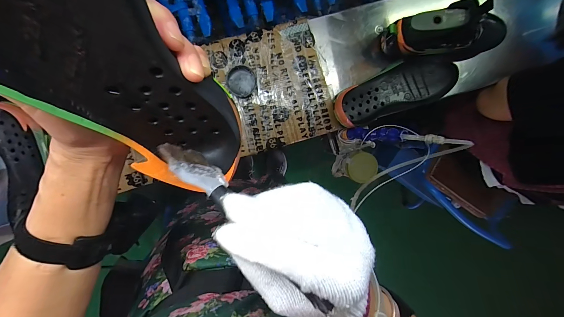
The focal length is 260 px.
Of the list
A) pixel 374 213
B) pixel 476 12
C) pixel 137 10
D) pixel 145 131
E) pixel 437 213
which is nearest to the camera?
pixel 137 10

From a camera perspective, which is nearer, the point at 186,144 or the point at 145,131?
the point at 145,131

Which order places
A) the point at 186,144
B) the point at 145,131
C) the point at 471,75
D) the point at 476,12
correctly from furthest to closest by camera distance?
the point at 471,75 > the point at 476,12 > the point at 186,144 > the point at 145,131

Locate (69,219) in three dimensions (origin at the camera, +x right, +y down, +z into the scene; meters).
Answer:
(-0.177, 0.051, 0.219)

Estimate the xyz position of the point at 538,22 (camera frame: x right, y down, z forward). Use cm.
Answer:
(110.3, -58.2, 112.7)

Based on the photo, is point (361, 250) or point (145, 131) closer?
point (361, 250)

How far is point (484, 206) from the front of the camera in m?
0.977

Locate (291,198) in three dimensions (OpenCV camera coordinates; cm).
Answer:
(0.7, 2.8, 18.6)

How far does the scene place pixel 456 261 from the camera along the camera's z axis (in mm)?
1234

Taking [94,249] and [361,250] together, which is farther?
[94,249]

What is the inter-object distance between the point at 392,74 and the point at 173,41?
0.523 metres

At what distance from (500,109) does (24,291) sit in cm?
83.4

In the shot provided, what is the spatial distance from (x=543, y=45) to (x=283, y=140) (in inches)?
29.65

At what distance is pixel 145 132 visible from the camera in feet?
0.670

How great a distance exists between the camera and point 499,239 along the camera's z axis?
2.890 feet

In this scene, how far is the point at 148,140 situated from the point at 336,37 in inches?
18.75

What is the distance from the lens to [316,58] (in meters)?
0.557

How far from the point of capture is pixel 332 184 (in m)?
1.205

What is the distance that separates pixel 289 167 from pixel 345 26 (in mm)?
808

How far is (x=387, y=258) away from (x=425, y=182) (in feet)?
3.340

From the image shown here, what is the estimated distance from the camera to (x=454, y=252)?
1.218 meters

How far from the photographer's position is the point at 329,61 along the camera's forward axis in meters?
0.563

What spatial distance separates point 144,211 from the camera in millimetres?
292
